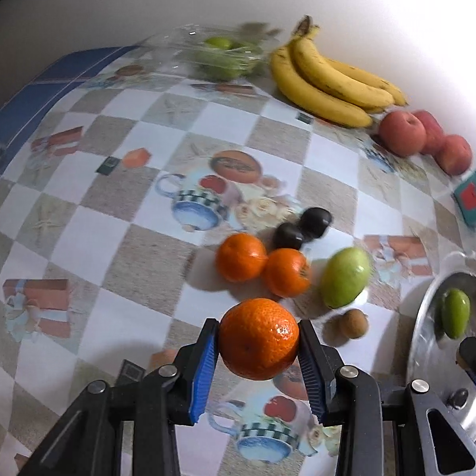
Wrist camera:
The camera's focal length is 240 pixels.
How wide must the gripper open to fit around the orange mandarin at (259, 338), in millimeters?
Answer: 35
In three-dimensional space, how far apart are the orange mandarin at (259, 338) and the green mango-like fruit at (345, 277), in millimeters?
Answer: 102
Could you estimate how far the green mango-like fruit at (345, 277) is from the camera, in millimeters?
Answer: 172
